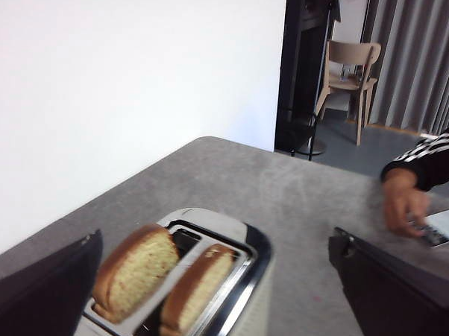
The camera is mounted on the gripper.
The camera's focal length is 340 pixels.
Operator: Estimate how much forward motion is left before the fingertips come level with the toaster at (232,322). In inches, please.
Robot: 5.1
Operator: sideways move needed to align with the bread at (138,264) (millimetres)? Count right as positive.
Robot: -80
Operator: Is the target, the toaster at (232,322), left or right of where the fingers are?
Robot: right
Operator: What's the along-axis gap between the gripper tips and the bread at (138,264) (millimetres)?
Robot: 175
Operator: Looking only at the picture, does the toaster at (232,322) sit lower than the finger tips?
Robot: yes
